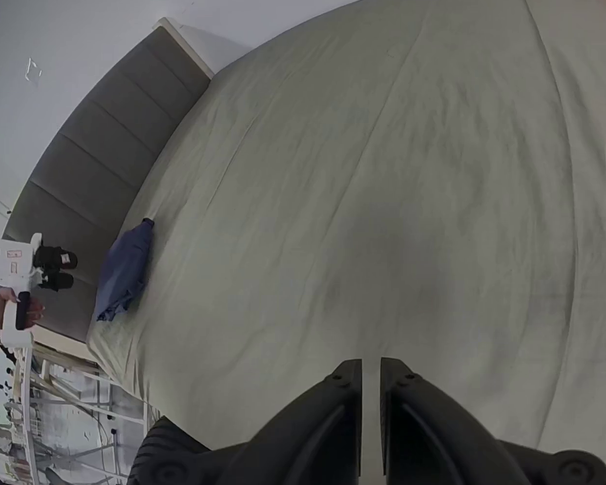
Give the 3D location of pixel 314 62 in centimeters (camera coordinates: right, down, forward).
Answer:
(0.6, -39.7, 53.8)

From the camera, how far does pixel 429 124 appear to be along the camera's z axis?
0.918ft

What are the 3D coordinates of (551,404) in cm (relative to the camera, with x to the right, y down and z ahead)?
(16.4, 11.6, 11.4)

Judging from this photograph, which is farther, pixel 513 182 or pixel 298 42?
pixel 298 42

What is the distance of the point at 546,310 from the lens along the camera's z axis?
0.14 meters

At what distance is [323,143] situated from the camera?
1.195 ft

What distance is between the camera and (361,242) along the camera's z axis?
0.26m

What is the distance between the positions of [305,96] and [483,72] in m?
0.30

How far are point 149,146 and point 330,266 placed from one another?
90.4 centimetres

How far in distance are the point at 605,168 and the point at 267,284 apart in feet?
1.23

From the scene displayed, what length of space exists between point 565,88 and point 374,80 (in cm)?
28.2

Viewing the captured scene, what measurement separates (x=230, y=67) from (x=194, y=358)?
1123 millimetres

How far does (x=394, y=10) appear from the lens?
0.52 metres

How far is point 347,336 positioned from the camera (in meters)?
0.23

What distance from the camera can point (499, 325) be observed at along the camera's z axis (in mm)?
161

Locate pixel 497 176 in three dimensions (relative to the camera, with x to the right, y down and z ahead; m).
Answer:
(0.177, -0.065, 0.208)

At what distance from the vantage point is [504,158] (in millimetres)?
210

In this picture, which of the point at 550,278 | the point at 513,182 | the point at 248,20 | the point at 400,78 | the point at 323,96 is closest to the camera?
the point at 550,278

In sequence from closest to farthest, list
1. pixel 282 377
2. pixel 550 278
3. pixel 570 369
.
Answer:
pixel 570 369, pixel 550 278, pixel 282 377

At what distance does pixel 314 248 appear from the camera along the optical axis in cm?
29.1

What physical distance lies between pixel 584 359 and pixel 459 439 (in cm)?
17.4

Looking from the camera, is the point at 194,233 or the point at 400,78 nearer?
the point at 400,78
